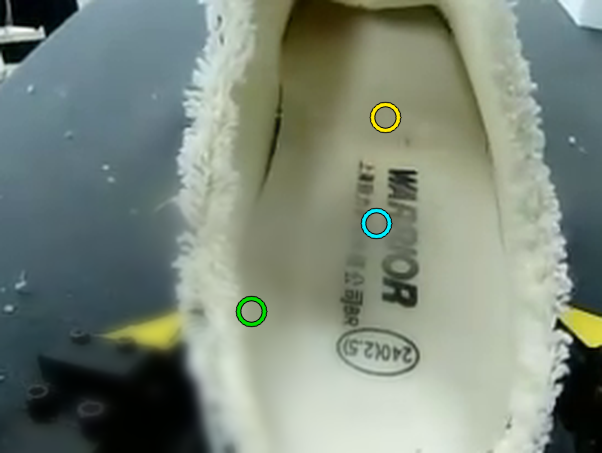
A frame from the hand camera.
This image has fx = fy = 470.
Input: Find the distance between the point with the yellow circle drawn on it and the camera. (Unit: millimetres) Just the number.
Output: 142
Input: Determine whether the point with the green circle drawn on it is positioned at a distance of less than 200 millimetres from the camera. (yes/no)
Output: Yes.
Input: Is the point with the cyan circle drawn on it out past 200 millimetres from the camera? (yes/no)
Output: No.
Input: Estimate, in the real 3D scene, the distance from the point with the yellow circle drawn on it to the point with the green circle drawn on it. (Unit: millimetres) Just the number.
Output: 76
